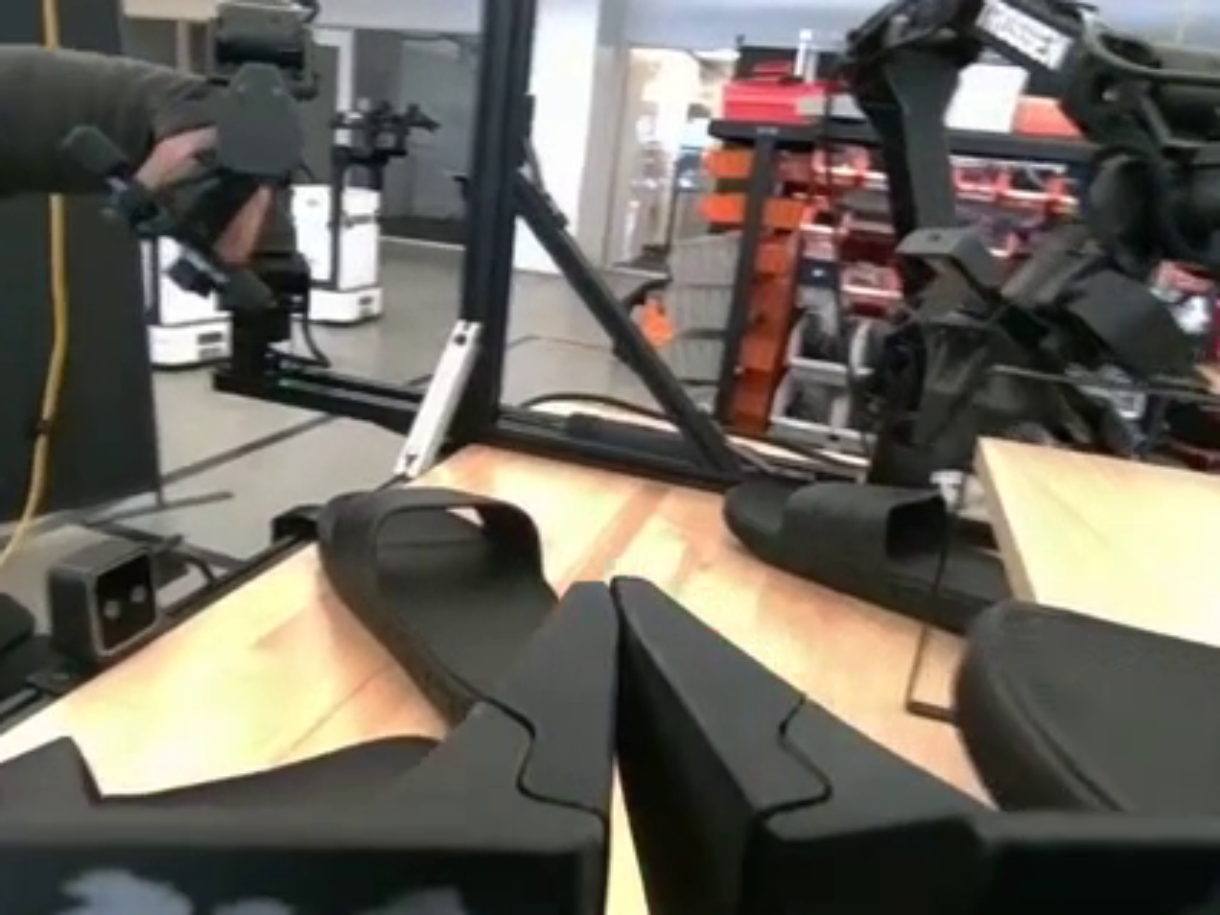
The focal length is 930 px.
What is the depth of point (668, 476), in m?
0.76
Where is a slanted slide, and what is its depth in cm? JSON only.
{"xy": [433, 553], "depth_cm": 54.0}
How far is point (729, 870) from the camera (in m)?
0.06
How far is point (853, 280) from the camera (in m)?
2.13
